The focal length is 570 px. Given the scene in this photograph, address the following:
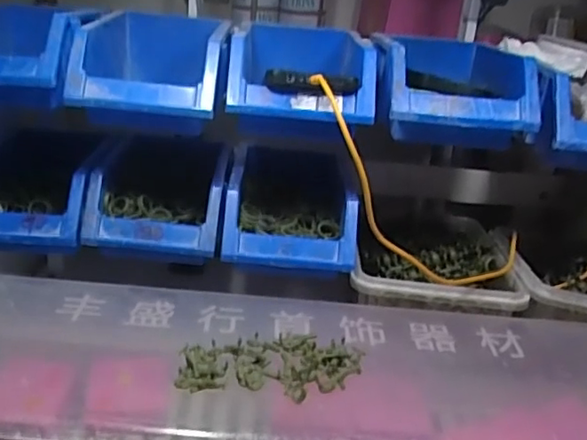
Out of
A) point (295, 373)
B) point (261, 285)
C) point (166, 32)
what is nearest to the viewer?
point (295, 373)

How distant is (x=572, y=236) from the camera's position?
2.077 ft

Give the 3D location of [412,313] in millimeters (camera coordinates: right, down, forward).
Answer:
(105, 83, 514)

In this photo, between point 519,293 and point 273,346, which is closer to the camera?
point 273,346

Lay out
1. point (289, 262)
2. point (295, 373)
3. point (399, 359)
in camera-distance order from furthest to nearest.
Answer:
1. point (289, 262)
2. point (399, 359)
3. point (295, 373)

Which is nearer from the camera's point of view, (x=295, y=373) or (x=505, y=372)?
(x=295, y=373)

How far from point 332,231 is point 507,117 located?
18.7cm

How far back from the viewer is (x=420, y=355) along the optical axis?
460mm

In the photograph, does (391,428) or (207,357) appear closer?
(207,357)

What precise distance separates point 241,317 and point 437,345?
16.1cm

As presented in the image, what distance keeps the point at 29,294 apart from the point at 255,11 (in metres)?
0.48

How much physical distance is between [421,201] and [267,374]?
0.34 metres

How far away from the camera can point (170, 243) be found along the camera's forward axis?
0.51m

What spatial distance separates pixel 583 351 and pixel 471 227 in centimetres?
17.9

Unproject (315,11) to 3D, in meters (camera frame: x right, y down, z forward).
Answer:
(0.029, -0.277, 0.762)

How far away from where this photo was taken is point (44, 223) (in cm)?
51.1

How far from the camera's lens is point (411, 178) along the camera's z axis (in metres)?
0.66

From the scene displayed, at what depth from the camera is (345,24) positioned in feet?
2.82

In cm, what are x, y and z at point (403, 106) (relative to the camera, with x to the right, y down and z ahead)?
(8.9, -9.1, 46.8)

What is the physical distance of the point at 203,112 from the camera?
465mm

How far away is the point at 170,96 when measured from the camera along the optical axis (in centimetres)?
47.0

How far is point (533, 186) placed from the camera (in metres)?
0.69

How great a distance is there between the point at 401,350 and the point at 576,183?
313 mm
